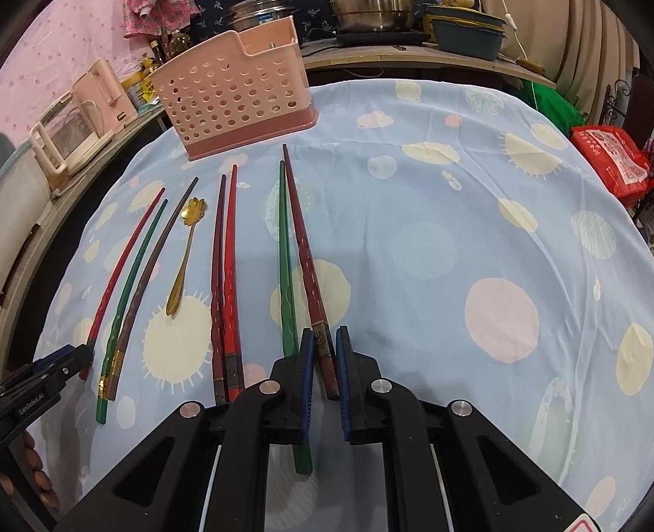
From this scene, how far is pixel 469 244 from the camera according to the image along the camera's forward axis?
13.9 centimetres

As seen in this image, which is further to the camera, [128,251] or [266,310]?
[128,251]

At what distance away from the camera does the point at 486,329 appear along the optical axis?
108 mm

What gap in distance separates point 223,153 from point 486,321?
12.39 inches

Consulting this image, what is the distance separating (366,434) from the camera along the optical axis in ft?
0.206

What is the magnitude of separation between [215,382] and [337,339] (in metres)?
0.071

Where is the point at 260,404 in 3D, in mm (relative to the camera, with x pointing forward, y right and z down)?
(66, -19, 40)

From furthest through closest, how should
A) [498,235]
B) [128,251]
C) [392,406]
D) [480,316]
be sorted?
[128,251] > [498,235] > [480,316] > [392,406]

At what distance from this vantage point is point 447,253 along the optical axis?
0.456ft

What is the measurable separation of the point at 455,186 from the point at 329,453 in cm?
18.2

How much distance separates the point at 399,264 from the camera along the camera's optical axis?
0.466ft

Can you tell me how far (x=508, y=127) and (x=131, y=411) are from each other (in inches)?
16.82

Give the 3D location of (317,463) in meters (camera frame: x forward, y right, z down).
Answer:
(0.091, -0.004, 0.088)

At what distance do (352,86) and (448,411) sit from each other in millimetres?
364

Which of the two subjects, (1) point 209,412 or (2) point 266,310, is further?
(2) point 266,310

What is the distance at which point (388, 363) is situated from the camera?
0.367 ft

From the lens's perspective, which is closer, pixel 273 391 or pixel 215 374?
pixel 273 391

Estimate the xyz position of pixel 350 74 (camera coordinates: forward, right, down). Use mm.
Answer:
(533, 59, -492)

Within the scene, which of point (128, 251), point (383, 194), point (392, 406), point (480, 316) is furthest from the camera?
point (128, 251)

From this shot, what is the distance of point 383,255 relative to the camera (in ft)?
0.485

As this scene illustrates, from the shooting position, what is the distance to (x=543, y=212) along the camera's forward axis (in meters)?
0.139

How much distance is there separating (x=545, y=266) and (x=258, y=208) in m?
0.207

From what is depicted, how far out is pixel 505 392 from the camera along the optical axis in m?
0.089
